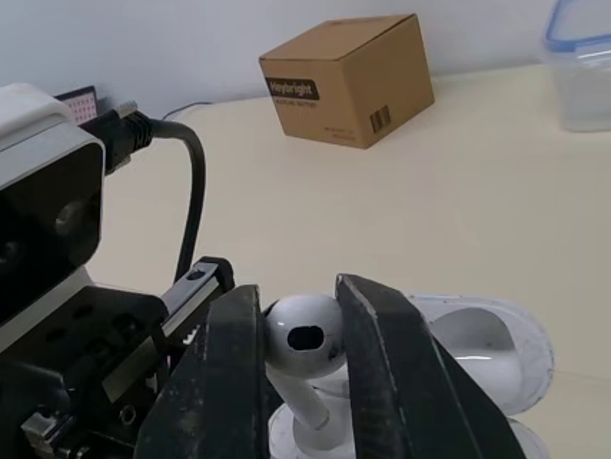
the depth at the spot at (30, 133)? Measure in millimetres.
It's roughly 120 mm from the lens.

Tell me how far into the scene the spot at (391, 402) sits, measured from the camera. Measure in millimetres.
Approximately 66 mm.

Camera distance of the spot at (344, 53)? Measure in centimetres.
It's roughly 51.7 cm from the lens.

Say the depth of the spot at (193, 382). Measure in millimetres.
The depth is 69 mm.

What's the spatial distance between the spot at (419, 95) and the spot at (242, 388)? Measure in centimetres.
Roughly 55.1 cm.

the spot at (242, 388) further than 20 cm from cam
No.

